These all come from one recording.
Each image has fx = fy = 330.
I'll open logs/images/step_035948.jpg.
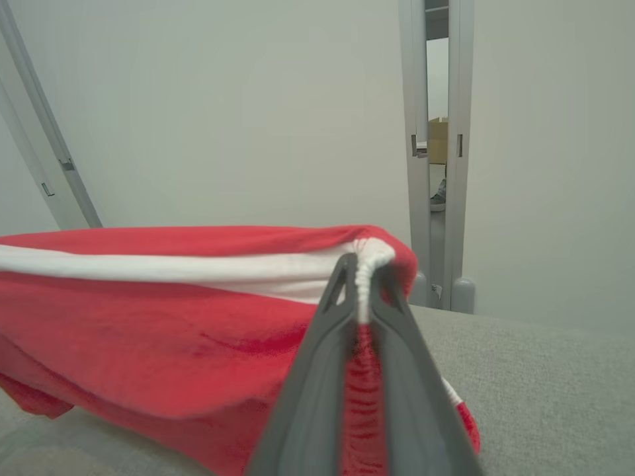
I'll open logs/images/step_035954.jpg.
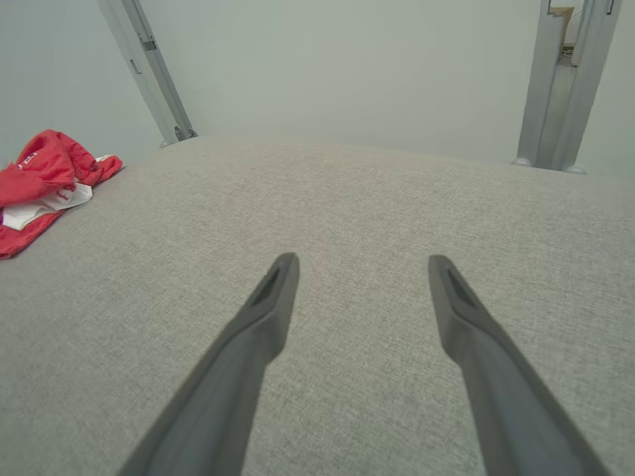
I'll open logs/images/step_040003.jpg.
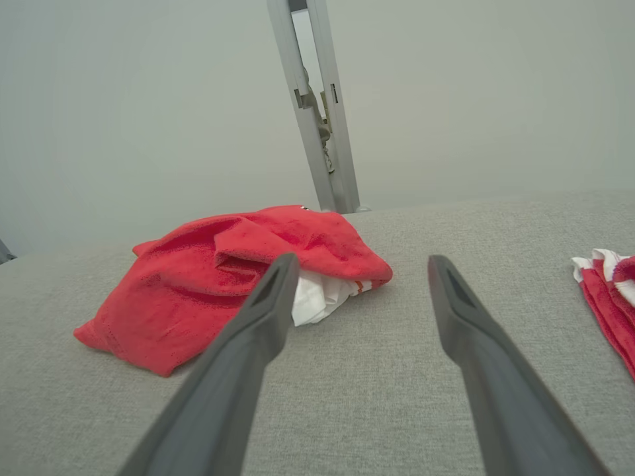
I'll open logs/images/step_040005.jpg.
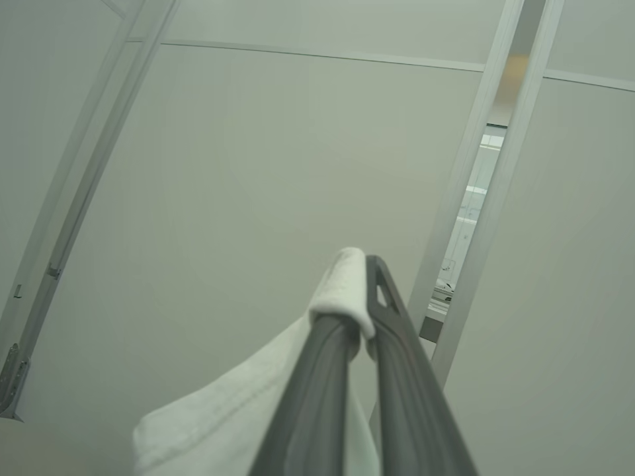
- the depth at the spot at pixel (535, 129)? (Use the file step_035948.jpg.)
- Estimated at 43.4 centimetres.
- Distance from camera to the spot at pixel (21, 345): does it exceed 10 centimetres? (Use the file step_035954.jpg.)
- Yes.
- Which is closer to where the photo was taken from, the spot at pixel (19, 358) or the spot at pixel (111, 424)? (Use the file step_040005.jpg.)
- Closer: the spot at pixel (111, 424)
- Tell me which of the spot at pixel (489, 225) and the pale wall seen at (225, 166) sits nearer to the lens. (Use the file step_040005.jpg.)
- The spot at pixel (489, 225) is closer to the camera.
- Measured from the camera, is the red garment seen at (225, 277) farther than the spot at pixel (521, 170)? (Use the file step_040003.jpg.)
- No.
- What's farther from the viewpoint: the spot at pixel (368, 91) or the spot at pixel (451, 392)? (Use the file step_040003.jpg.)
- The spot at pixel (368, 91), I'd say.
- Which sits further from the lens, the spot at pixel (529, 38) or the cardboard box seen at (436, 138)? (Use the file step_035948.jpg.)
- The cardboard box seen at (436, 138).
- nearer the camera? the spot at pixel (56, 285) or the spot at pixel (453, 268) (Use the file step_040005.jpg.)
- That's the spot at pixel (453, 268).
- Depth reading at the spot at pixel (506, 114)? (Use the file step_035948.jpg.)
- Its depth is about 44.3 centimetres.
